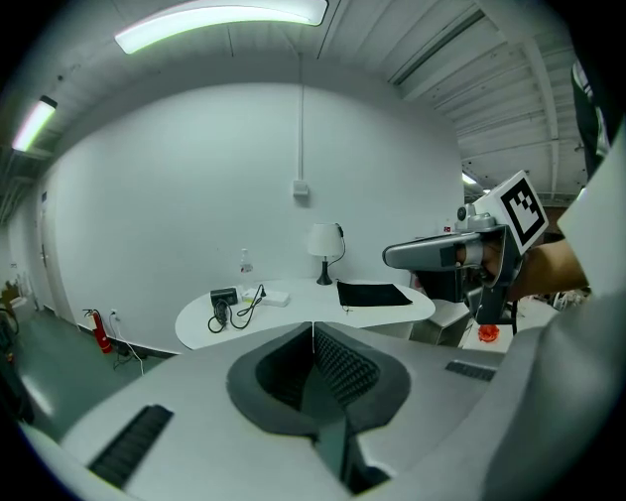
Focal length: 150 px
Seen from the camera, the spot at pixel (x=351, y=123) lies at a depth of 875 millimetres.
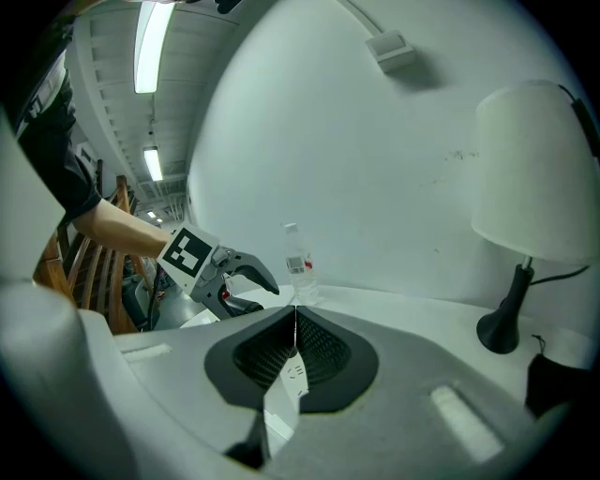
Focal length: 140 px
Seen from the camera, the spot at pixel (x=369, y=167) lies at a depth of 286 millimetres.
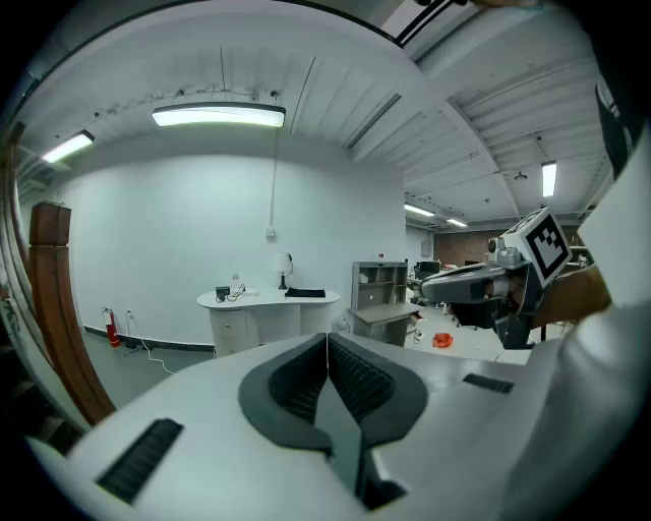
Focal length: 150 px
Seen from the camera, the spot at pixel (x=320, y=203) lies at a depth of 1699 millimetres.
